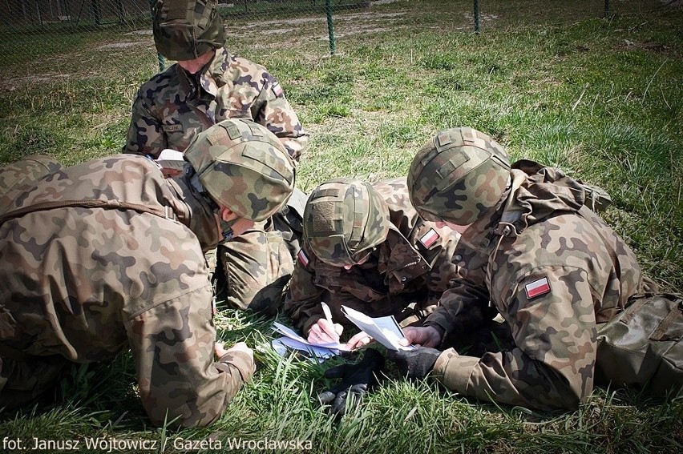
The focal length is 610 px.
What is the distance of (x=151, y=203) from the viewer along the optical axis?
2.76 m

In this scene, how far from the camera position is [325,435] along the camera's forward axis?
2.98 meters

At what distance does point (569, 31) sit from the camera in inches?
472

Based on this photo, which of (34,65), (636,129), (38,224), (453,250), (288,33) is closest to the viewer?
(38,224)

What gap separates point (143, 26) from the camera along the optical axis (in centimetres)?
1717

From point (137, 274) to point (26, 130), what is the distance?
633 cm

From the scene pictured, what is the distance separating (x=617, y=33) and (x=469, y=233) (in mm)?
10247

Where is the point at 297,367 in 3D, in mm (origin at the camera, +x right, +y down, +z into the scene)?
(-258, 819, 3533)

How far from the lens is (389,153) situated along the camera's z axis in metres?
6.64

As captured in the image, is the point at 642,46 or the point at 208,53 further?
the point at 642,46

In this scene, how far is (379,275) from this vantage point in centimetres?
402

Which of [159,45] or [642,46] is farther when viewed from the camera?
[642,46]

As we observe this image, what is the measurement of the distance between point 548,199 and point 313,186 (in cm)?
326

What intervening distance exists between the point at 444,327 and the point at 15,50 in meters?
12.7

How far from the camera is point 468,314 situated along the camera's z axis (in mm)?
3580

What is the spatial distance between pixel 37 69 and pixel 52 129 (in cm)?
533

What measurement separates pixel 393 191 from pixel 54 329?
2.23m

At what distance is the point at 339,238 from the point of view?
344cm

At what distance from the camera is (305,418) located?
3168 millimetres

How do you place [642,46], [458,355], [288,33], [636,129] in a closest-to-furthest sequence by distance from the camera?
1. [458,355]
2. [636,129]
3. [642,46]
4. [288,33]

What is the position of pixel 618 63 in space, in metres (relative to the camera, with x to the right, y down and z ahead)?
(4.23, -2.50, 9.30)

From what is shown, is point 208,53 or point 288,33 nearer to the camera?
point 208,53

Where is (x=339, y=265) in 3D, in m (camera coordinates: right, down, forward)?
(-0.01, 0.23, 3.56)
